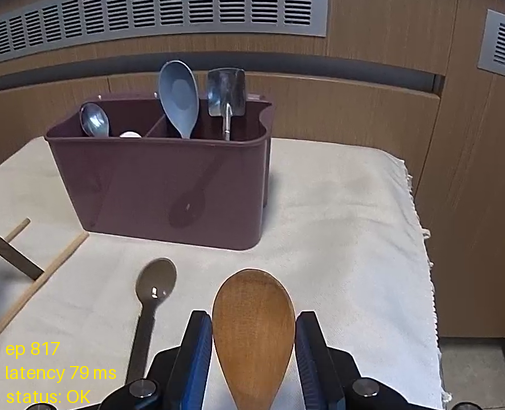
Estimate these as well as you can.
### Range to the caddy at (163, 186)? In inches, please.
~10.3 in

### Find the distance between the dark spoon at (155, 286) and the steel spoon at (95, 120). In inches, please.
~6.5 in

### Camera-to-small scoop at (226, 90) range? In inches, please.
~10.9 in

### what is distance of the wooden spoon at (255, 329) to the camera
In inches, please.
~4.6 in

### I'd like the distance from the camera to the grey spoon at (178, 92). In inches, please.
~11.2 in

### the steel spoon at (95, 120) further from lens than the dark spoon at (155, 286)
yes

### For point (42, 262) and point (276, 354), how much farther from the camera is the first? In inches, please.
~6.6 in

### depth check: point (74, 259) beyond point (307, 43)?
no

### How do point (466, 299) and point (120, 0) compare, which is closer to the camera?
point (120, 0)

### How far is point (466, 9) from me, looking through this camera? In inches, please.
~11.9 in

